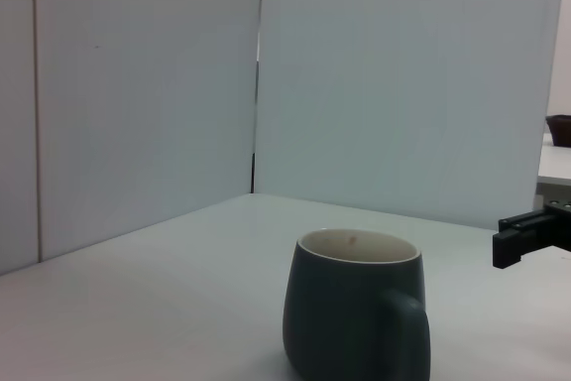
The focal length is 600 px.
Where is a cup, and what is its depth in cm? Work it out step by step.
Location: (356, 334)
Endpoints: (284, 315), (425, 315)
Span in the image = 425 − 284 = 141 px
Physical span ≈ 9.3 cm
Depth = focal length × physical span / span in the image = 600 × 9.3 / 141 = 39.6 cm
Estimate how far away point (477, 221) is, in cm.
79.0
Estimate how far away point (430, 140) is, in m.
0.80
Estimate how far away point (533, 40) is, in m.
0.72
